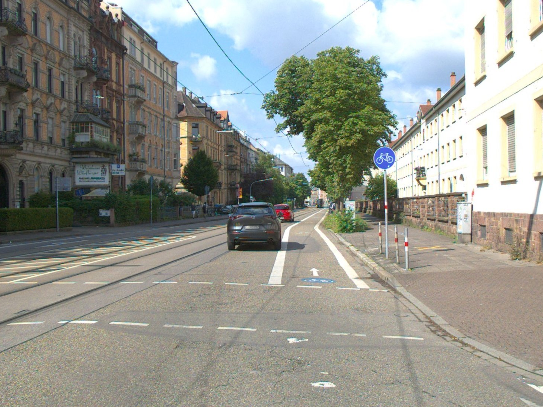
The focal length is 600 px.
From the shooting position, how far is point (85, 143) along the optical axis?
4959 centimetres

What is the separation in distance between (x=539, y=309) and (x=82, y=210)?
38.7m

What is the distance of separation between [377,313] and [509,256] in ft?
19.5

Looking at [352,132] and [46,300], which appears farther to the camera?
[352,132]

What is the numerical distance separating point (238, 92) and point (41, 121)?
26.1 metres

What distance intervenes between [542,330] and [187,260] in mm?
10605

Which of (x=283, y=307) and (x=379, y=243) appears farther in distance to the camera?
(x=379, y=243)

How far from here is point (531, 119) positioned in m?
13.6

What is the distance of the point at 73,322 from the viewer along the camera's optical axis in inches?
303

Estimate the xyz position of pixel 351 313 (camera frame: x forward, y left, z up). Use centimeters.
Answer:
(854, -114, -149)

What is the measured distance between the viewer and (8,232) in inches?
1196

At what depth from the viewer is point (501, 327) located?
24.6 feet

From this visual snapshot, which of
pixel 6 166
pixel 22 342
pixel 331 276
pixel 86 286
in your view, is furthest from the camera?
pixel 6 166

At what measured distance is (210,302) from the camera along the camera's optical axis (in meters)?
9.25

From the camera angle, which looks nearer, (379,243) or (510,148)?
(510,148)

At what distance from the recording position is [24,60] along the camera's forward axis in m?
42.7

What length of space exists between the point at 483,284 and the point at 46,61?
42.7 meters

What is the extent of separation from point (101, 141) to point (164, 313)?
4357 cm

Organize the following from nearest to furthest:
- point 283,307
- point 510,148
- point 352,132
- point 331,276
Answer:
point 283,307 < point 331,276 < point 510,148 < point 352,132

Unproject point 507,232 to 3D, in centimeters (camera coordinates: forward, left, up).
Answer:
(1429, -566, -67)

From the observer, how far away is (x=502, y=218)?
1604cm

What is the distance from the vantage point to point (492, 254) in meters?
14.8

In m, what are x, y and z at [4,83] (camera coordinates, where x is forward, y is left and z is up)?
(38.19, 16.94, 7.26)
